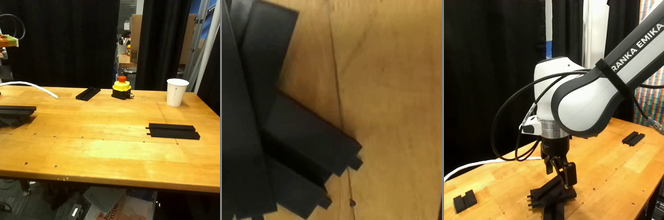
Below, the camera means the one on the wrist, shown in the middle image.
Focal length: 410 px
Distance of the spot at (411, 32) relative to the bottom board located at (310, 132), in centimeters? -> approx 8.6 cm
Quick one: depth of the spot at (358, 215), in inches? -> Around 11.6 in.
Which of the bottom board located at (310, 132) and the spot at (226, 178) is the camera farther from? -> The bottom board located at (310, 132) sits farther back.
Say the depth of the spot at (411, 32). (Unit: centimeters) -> 27.1 cm from the camera.
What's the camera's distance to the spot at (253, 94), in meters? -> Around 0.236 m.
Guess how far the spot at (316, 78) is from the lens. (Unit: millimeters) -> Looks like 267 mm.
